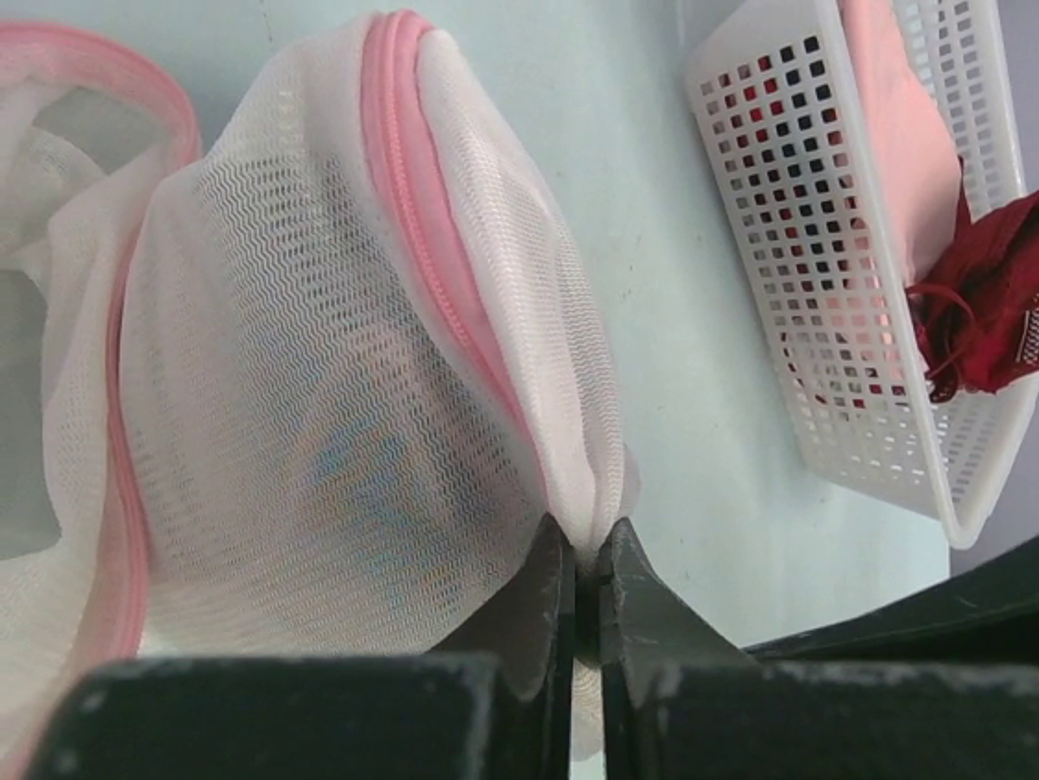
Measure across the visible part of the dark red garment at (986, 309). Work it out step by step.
Actual size ≈ 12.7 cm
Opposite edges: (957, 390), (1028, 196)
Apparent size = √((1028 − 957)² + (390 − 196)²) = 207 px
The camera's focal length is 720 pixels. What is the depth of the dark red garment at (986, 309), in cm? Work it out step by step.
Depth = focal length × actual size ÷ apparent size = 720 × 12.7 ÷ 207 = 44.2 cm
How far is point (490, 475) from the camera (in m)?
0.147
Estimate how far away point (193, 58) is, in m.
0.221
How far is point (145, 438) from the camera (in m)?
0.169
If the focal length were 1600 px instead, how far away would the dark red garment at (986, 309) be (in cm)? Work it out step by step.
Depth = focal length × actual size ÷ apparent size = 1600 × 12.7 ÷ 207 = 98.2 cm
